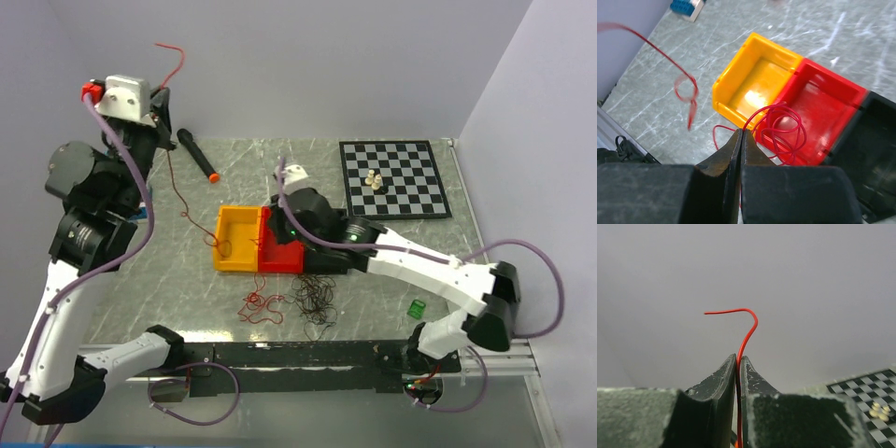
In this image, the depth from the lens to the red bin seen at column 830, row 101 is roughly 38.0 cm.
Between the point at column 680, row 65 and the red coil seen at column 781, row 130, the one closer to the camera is the red coil seen at column 781, row 130.
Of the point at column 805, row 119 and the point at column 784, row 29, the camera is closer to the point at column 805, row 119.
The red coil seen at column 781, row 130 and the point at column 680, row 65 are 32.8 cm apart.
